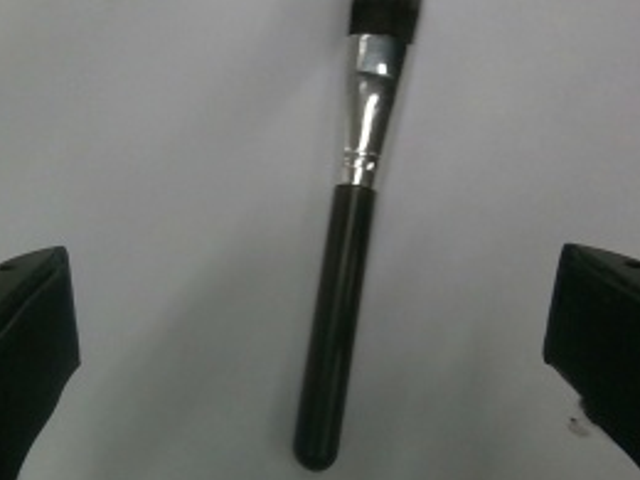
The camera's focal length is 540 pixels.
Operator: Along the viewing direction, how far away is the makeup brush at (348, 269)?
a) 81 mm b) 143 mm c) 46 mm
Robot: b
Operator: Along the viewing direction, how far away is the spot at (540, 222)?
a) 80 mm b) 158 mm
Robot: b
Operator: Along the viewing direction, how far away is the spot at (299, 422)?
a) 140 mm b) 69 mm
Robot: a
